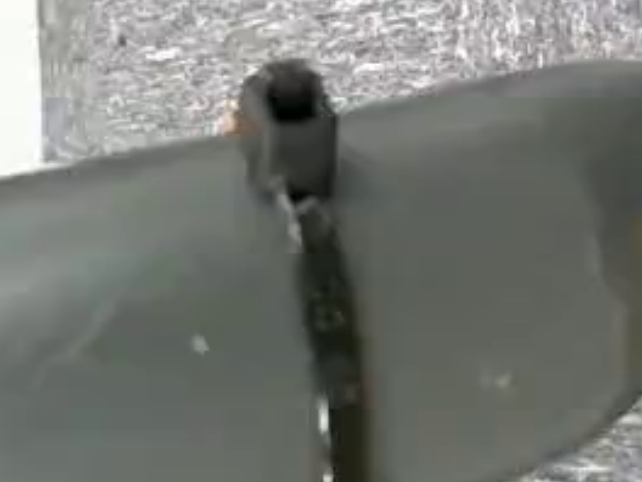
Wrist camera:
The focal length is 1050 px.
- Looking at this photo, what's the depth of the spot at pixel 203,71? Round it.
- ~0.87 metres
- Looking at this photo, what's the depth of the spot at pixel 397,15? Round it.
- ~0.71 metres
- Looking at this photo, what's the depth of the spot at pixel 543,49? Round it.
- ~0.63 metres
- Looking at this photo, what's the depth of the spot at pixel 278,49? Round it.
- ~0.80 metres
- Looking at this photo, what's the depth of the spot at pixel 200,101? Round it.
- ~0.87 metres
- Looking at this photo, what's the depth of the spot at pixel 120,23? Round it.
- ~0.94 metres
